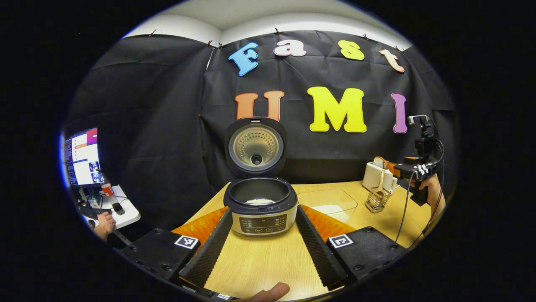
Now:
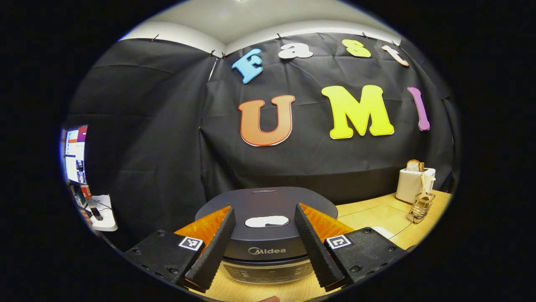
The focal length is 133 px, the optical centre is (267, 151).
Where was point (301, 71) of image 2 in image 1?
[292, 70]
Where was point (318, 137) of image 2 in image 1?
[300, 129]
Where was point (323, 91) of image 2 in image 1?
[308, 90]
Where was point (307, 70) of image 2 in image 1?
[297, 69]
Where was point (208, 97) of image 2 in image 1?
[206, 87]
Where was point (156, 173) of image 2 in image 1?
[164, 158]
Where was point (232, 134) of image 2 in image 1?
[229, 122]
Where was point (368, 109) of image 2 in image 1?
[346, 109]
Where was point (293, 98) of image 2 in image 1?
[282, 94]
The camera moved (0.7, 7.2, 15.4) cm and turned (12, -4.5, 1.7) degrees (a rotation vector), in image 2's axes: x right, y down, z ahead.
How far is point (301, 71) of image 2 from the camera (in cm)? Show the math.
Match in image 1: (292, 70)
Lens distortion: too large to triangulate
Estimated depth: about 58.3 cm
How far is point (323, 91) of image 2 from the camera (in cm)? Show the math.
Match in image 1: (308, 90)
Lens distortion: too large to triangulate
Estimated depth: about 53.0 cm
